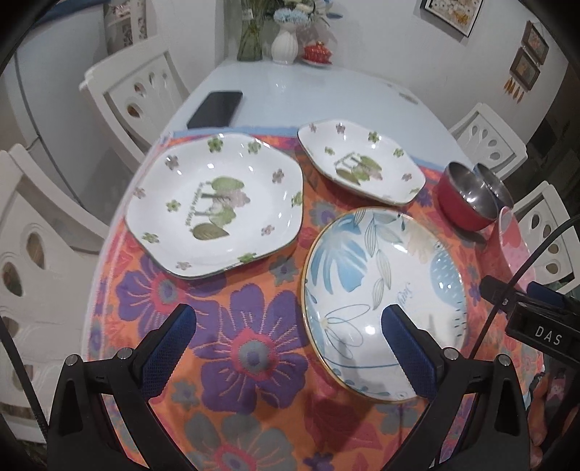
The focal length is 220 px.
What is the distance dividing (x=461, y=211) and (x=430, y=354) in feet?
0.916

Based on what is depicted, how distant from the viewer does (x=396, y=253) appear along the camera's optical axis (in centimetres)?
23.4

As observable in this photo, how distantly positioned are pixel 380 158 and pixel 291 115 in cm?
18.9

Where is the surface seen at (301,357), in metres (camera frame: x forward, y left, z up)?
(0.174, -0.012, -0.100)

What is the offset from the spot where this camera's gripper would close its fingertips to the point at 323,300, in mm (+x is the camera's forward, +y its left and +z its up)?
(61, -32, -18)

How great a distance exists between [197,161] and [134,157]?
19.7 cm

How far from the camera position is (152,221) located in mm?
201

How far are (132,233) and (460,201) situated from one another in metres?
0.397

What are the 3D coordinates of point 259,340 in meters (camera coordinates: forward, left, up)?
(0.177, 0.024, -0.085)

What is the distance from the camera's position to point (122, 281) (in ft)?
0.576

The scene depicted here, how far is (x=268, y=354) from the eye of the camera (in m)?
0.171

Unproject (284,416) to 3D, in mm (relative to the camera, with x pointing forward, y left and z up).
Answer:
(145, 3, -146)

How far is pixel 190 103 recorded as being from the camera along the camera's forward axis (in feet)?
1.247

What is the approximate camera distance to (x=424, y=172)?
341 mm

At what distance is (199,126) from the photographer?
320 millimetres

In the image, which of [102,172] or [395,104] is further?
[102,172]

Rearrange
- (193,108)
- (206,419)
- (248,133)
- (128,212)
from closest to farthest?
(206,419), (128,212), (248,133), (193,108)

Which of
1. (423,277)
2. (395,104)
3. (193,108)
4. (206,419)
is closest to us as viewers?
(206,419)

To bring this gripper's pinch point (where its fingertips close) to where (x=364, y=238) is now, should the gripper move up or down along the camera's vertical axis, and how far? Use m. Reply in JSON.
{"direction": "up", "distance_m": 0.038}

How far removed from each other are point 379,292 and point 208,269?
162mm

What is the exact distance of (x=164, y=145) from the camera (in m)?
0.290

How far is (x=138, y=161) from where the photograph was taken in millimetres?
335

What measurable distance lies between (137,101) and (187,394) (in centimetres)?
51.6

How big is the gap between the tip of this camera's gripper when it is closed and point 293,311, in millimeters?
69

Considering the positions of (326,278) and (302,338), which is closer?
(302,338)

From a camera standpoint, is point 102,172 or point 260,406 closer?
point 260,406

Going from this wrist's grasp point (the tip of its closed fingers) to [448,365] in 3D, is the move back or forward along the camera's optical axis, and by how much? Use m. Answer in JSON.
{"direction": "back", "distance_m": 0.075}
